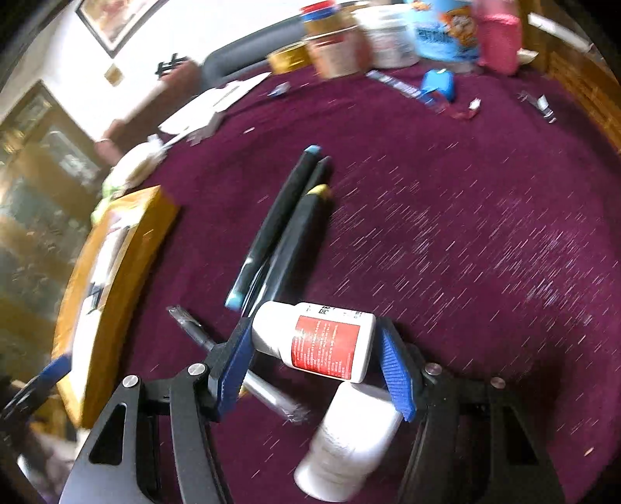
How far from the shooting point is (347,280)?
14.6 centimetres

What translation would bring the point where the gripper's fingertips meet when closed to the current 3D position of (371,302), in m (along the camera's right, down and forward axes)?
(0.034, -0.013, 0.006)

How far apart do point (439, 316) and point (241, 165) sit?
247 mm

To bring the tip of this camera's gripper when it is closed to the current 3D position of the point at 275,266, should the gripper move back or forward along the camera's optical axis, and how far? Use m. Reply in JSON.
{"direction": "forward", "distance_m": 0.024}

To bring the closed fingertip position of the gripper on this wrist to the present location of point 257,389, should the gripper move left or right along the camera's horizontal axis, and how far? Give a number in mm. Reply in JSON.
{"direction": "left", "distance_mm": 33}

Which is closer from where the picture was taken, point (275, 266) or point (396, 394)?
point (396, 394)

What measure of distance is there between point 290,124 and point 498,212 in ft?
0.799

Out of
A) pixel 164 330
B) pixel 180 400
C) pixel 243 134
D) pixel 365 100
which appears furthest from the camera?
pixel 243 134

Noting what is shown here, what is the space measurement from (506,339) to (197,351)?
21.0 centimetres

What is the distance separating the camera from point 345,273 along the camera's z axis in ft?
0.489

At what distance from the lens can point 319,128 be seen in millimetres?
231

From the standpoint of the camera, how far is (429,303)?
0.122 m

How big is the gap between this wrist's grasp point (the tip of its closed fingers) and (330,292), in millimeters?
28

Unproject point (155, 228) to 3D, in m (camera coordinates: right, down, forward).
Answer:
(-0.178, -0.039, 0.229)

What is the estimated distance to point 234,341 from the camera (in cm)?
9.2

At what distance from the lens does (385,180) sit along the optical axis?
0.558 ft

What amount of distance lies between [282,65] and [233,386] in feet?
1.802

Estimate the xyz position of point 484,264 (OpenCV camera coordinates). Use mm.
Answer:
(104, 1, 117)

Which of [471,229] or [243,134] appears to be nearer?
[471,229]

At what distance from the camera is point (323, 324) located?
98 mm

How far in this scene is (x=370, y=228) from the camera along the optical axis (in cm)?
15.7

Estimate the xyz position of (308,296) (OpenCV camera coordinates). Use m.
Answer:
(-0.002, 0.021, 0.151)

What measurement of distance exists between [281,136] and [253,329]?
22.9 centimetres

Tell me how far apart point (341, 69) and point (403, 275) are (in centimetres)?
31.6

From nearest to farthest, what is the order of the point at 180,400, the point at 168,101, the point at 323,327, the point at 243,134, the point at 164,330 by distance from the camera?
the point at 180,400, the point at 323,327, the point at 164,330, the point at 243,134, the point at 168,101

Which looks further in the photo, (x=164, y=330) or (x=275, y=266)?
(x=164, y=330)

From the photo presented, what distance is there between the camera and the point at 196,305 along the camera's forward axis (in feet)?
0.599
